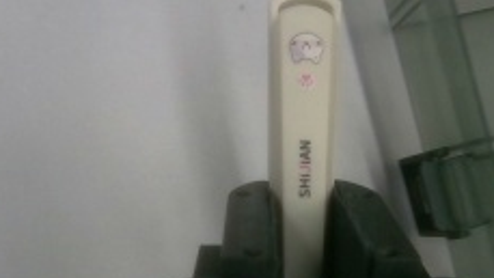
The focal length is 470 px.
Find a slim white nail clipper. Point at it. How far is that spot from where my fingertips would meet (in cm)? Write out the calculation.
Where the fingertips would meet: pixel (292, 215), depth ≈ 11.2 cm
Slim white nail clipper: pixel (305, 11), depth ≈ 8.0 cm
Forward = object depth - fingertip depth = 8.0 - 11.2 = -3.2 cm
Right of the fingertips ≈ 0.0 cm
Down from the fingertips ≈ -3.6 cm
Distance = √(forward² + right² + down²) = √((-3.2)² + 0.0² + (-3.6)²) = 4.8 cm
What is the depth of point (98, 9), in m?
0.153
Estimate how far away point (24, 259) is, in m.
0.147
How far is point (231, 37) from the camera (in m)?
0.157
